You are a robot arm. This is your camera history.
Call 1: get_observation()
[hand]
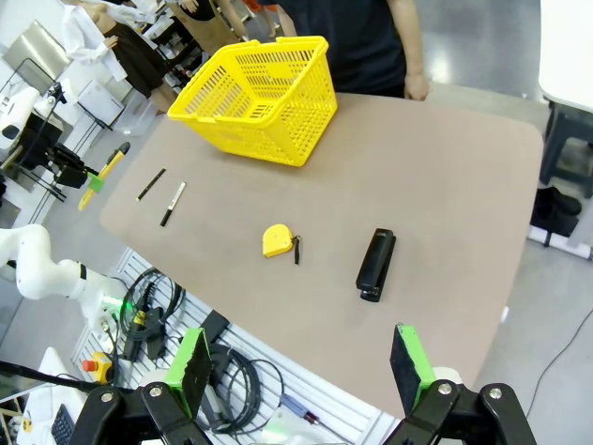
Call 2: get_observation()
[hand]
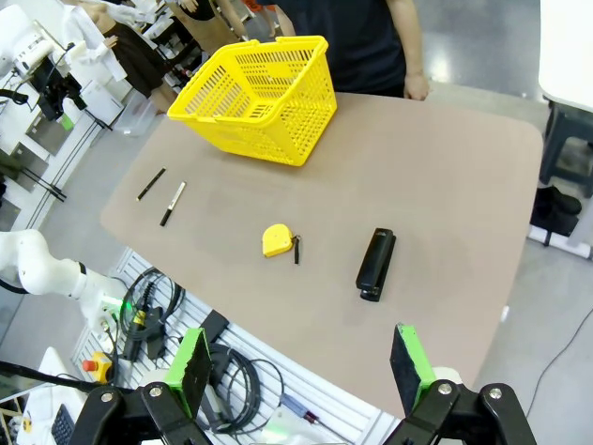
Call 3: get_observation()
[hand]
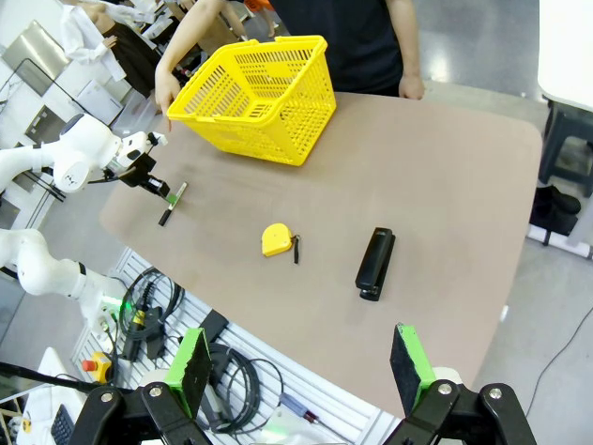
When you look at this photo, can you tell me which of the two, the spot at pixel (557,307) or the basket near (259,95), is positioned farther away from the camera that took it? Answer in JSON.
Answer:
{"answer": "spot at pixel (557,307)"}
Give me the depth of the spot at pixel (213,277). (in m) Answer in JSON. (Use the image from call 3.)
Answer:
{"answer_m": 0.70}
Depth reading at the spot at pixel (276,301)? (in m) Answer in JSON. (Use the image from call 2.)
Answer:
{"answer_m": 0.62}
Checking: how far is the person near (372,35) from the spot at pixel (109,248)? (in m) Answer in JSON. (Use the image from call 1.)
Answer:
{"answer_m": 2.52}
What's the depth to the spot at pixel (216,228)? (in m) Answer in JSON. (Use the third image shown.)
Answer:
{"answer_m": 0.77}
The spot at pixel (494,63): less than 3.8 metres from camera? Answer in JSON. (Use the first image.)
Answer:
{"answer": true}
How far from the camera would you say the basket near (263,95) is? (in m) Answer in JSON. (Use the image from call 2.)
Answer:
{"answer_m": 0.89}
